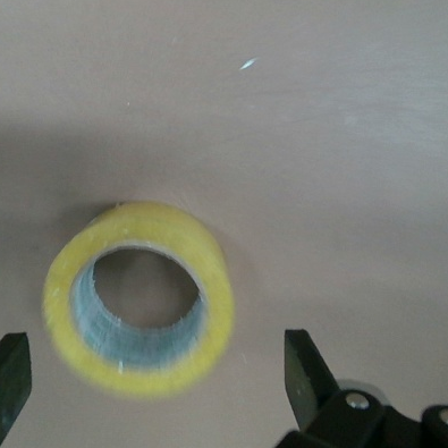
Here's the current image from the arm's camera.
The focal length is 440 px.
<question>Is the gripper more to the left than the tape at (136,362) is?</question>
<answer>Nope.</answer>
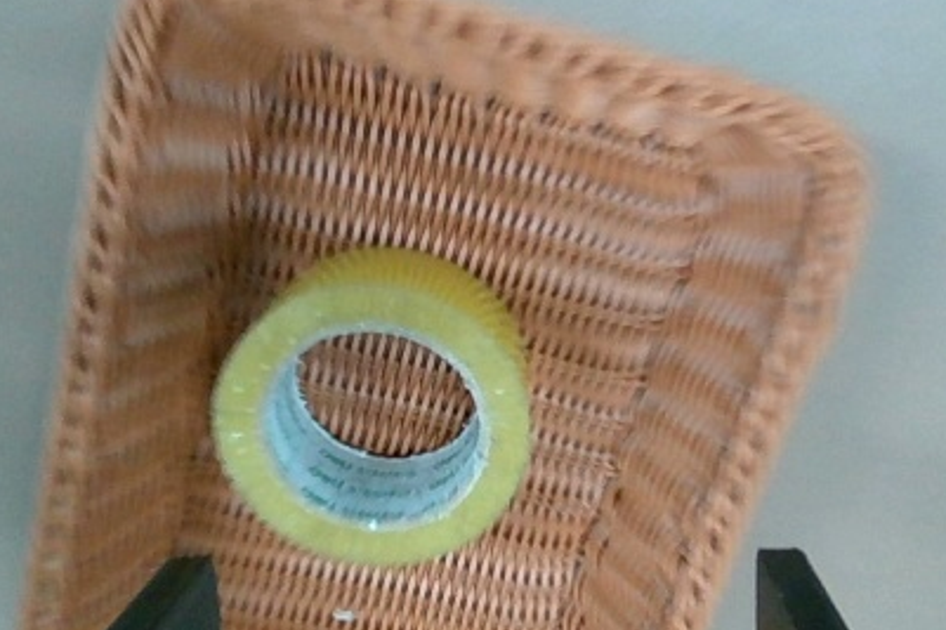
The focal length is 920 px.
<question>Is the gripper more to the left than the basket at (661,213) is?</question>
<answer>Yep.</answer>
